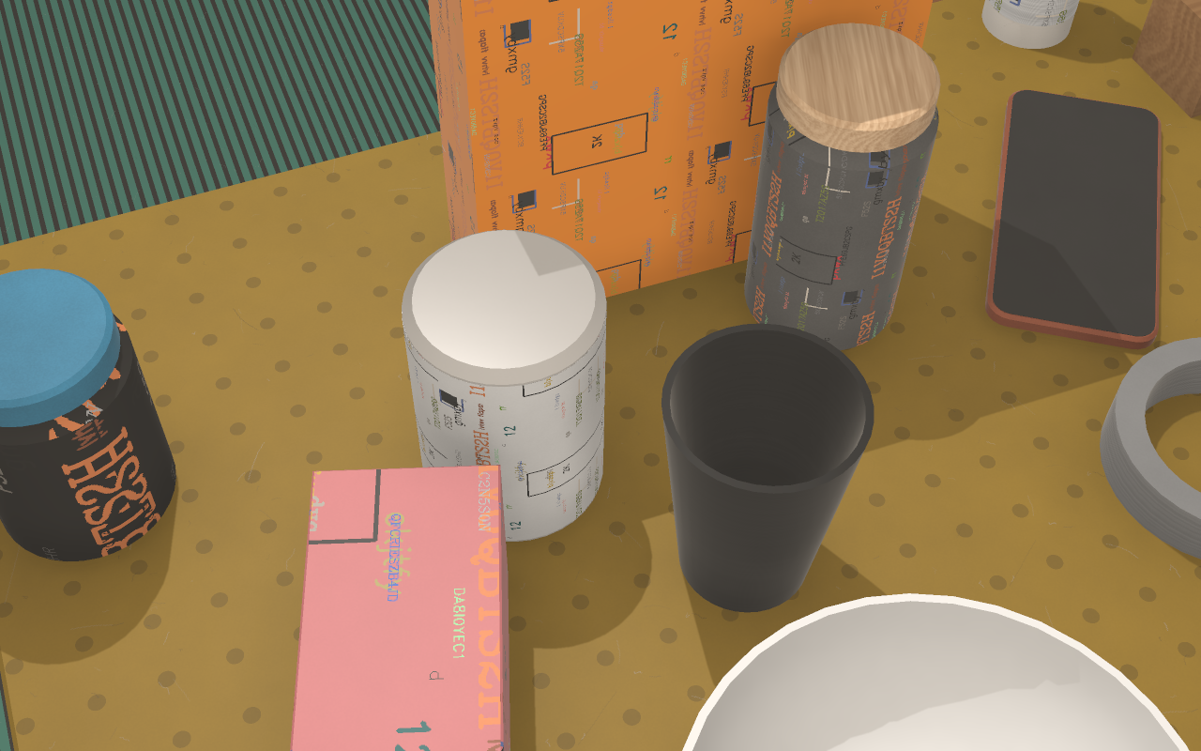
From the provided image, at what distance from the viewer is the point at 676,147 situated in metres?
0.639

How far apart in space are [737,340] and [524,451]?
88 mm

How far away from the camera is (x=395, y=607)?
1.684 ft

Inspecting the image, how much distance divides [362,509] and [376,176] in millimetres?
254

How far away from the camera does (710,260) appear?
0.704 metres

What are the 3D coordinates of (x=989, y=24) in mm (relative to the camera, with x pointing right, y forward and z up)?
(206, 815, 186)

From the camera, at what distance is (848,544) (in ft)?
2.032

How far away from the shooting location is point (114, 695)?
57.5cm

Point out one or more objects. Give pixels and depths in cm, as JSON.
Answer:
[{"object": "cup", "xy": [761, 436], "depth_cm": 59.8}, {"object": "can", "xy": [511, 371], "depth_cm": 53.3}]

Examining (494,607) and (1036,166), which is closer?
(494,607)

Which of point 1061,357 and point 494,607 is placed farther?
point 1061,357

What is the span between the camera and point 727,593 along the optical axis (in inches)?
23.15

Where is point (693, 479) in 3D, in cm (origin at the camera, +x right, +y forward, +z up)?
(3.2, 53.0, -3.6)

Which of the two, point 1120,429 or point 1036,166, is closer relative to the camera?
point 1120,429

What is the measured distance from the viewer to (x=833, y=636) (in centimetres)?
53.8

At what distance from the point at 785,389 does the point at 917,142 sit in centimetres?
11.0

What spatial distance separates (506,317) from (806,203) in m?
0.139

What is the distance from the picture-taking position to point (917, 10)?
2.060ft
